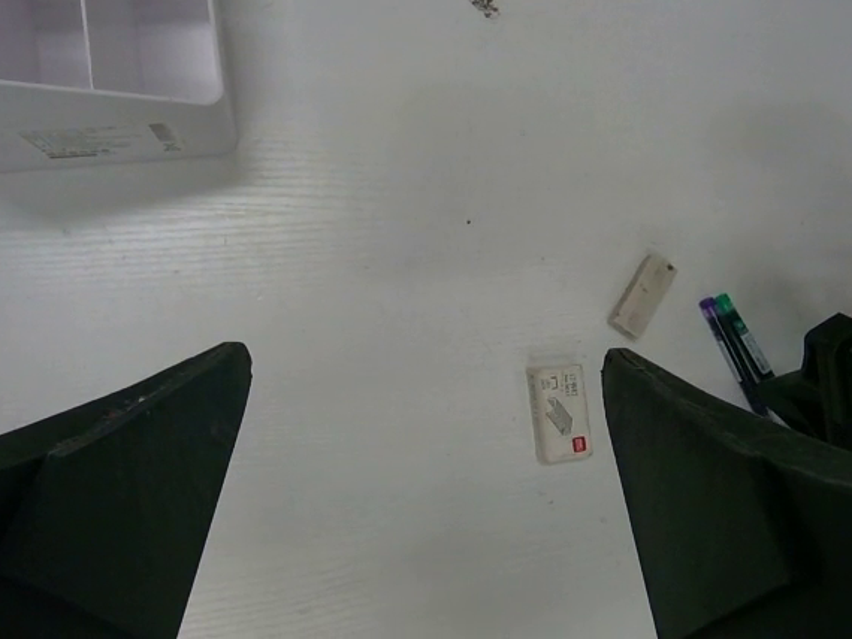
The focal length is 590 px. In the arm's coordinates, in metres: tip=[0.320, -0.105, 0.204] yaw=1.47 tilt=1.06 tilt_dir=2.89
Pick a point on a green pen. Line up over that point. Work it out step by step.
Green pen: at (757, 362)
Where the gripper would land: (348, 371)
Offset right in the picture ≈ 0.263 m
Offset up in the picture ≈ 0.009 m
Picture right, in the arm's axes = (cos(yaw), sin(yaw)) = (cos(1.47), sin(1.47)) = (0.101, 0.995)
Picture up, in the arm's axes = (-sin(yaw), cos(yaw)) = (-0.995, 0.101)
Move = offset right * picture right + offset up * picture up = 0.263 * (0.101, 0.995) + 0.009 * (-0.995, 0.101) = (0.018, 0.263) m
Target = tip + move = (0.320, -0.105) + (0.018, 0.263) = (0.338, 0.158) m
Length of the move = sqrt(0.018^2 + 0.263^2) = 0.264 m
Lined up before the move (within 0.02 m)? 0.264 >= 0.02, so no
